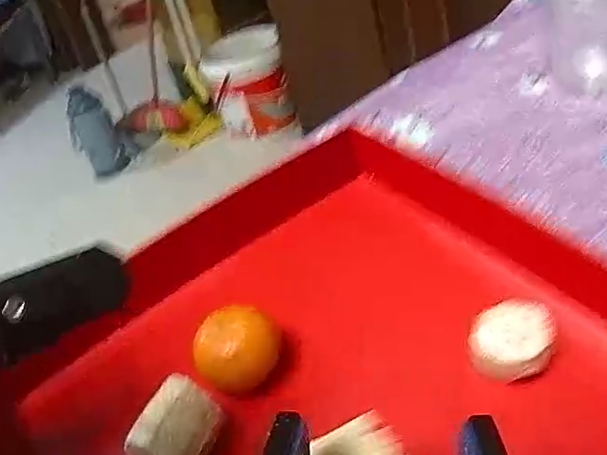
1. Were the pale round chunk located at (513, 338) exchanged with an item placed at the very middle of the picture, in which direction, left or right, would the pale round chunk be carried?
left
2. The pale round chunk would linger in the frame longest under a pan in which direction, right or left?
right
